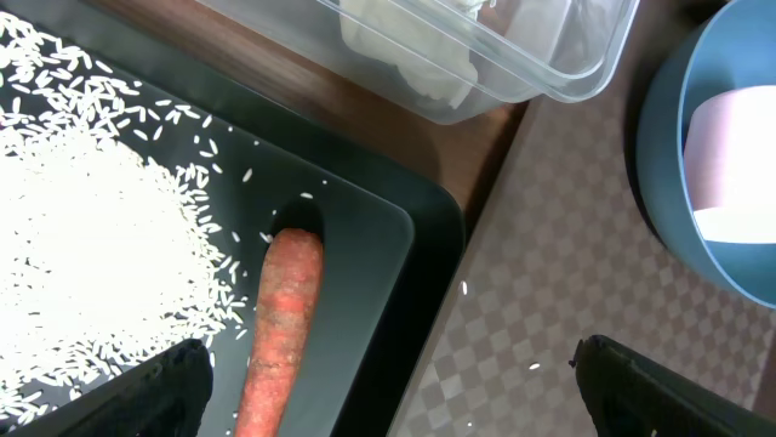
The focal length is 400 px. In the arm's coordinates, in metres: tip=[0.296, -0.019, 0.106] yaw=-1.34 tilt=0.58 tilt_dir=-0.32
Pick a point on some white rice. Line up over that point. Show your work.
White rice: at (85, 244)
Spot straight below the gripper: (323, 296)
Error right in the image ≈ -0.101 m
Error up in the image ≈ 0.024 m
Image right, in the arm's axes = (cos(yaw), sin(yaw)) = (cos(-1.34), sin(-1.34)) = (0.229, -0.973)
Image up, in the arm's axes = (-sin(yaw), cos(yaw)) = (0.973, 0.229)
Move = error right × image right + error up × image up = -0.101 × (0.229, -0.973) + 0.024 × (0.973, 0.229) = (0.000, 0.104) m
Goal = tip + move = (0.296, -0.019) + (0.000, 0.104) = (0.296, 0.085) m
Length of the move = √(0.000² + 0.104²) = 0.104 m
Already lined up (within 0.02 m)? 0.104 ≥ 0.02, so no
